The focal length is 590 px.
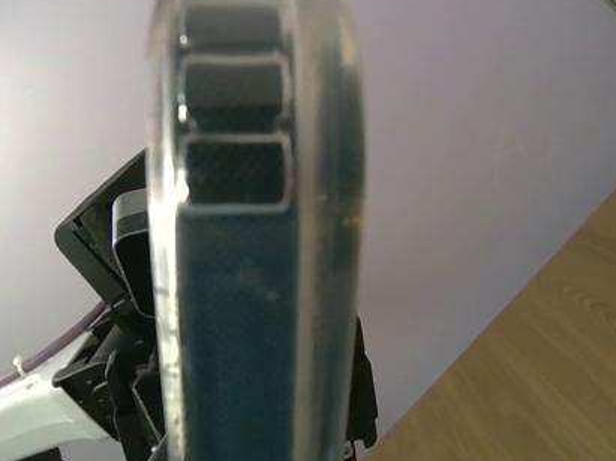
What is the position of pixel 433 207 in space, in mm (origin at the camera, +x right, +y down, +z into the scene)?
(162, -30, 789)

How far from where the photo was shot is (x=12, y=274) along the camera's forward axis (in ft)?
2.48

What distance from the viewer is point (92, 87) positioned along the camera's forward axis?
0.71m

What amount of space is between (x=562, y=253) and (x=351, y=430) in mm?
577

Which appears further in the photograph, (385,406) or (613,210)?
(385,406)

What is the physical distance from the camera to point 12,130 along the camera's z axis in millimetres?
711

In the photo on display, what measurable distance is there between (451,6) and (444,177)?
20.7 cm

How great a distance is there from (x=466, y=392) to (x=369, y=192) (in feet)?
0.89

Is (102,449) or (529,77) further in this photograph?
(102,449)

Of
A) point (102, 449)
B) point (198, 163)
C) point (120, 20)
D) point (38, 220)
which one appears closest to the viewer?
point (198, 163)

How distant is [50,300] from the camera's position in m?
0.77

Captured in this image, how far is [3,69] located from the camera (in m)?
0.69

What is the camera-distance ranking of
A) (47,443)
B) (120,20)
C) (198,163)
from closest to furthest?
(198,163)
(47,443)
(120,20)

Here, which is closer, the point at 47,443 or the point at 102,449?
the point at 47,443

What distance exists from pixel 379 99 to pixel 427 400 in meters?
0.39

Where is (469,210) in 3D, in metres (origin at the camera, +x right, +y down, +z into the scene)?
(0.209, -0.026, 0.795)

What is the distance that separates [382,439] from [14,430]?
520 millimetres

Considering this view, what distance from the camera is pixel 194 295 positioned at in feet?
0.17

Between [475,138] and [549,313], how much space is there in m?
0.23

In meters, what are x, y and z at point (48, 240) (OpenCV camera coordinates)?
(-0.346, 0.013, 0.749)

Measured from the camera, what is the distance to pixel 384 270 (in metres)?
0.80

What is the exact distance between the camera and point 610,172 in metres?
0.80

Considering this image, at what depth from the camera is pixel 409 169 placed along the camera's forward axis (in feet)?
2.54
